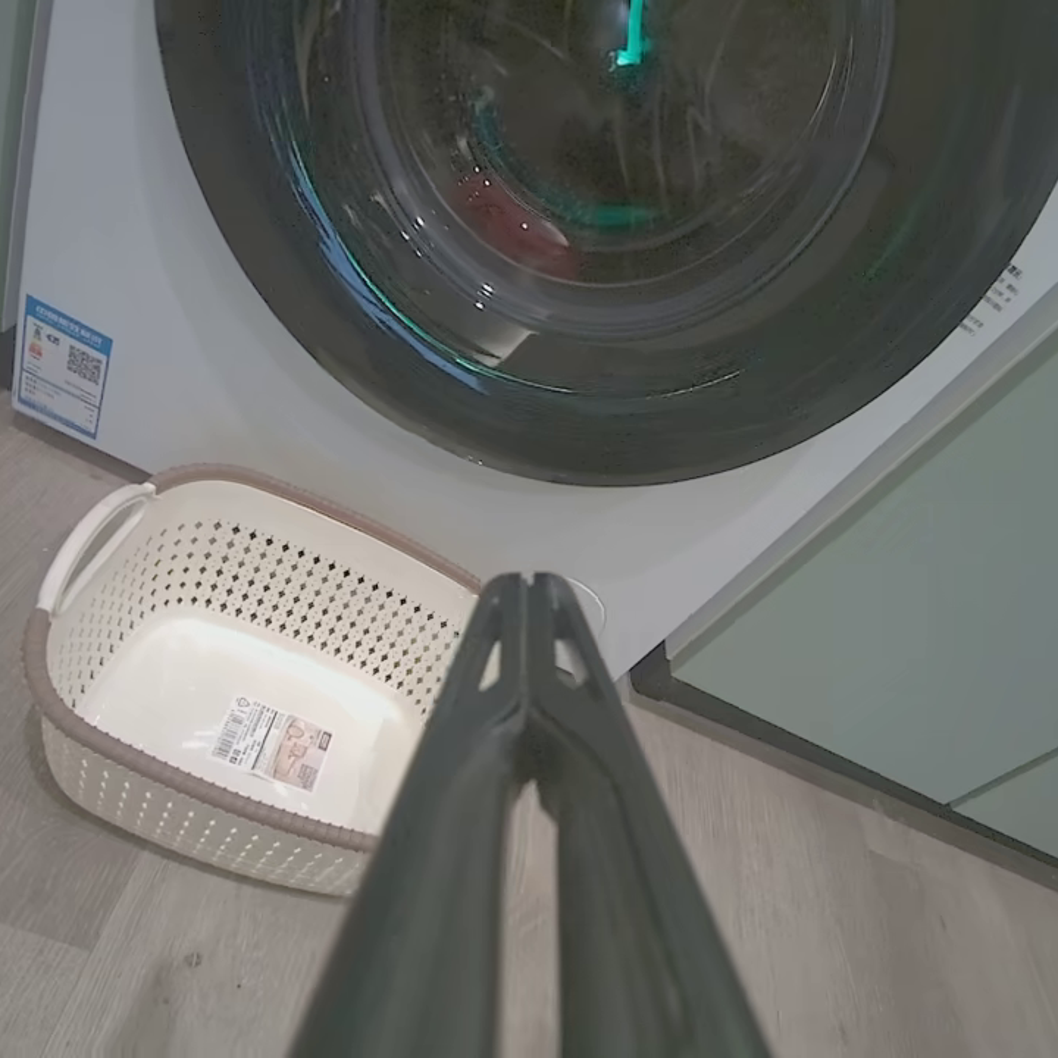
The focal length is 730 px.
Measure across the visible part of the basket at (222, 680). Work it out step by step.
Real size ≈ 24.7 cm
Endpoints: (154, 841), (302, 494)
Size in the image = √((302 - 154)² + (841 - 494)²) = 377 px
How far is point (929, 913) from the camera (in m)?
0.828
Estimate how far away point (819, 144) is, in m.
0.410
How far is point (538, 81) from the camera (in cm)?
42.5
